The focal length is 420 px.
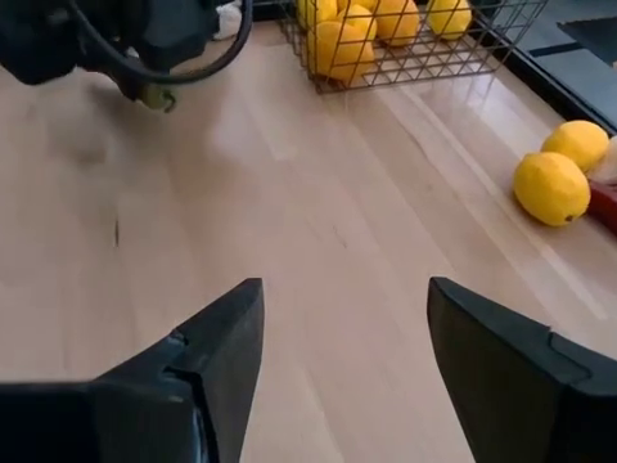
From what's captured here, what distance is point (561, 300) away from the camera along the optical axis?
0.32m

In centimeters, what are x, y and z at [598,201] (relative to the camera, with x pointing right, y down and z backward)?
(25.5, -2.7, -36.6)

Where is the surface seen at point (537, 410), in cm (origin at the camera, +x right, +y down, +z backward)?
(3.5, 2.7, -6.4)

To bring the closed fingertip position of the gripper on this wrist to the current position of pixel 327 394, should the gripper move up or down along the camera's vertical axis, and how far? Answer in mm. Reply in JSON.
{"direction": "down", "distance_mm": 84}

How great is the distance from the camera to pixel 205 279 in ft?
0.99

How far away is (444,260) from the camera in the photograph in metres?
0.33

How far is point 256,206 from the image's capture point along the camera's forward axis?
1.136 ft

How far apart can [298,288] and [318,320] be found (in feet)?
0.09

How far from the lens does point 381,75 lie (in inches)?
18.98

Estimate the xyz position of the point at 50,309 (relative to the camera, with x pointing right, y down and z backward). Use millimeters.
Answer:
(-173, 52, -275)

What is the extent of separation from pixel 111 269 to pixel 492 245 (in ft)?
0.99

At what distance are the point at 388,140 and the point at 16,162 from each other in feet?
1.11

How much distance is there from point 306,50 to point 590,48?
2725 mm

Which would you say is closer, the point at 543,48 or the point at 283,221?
the point at 283,221

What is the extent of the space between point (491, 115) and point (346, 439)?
1.231ft

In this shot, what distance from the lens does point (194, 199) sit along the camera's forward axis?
0.34m

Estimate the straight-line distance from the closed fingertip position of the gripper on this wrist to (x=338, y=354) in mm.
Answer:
180

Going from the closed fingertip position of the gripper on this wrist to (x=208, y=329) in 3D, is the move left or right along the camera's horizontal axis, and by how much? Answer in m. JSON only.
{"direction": "left", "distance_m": 0.027}

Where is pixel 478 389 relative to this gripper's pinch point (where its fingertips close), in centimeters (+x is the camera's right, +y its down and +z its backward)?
(2.4, 1.2, 2.9)

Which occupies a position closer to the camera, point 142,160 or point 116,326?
point 116,326

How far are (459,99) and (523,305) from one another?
257 mm

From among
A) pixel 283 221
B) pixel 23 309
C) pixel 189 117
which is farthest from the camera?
pixel 189 117

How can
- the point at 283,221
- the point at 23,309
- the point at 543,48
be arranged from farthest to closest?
the point at 543,48 → the point at 283,221 → the point at 23,309

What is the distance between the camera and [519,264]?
33.9 cm

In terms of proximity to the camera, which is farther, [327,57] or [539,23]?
[539,23]

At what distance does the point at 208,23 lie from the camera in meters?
0.28

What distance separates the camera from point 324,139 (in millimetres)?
406
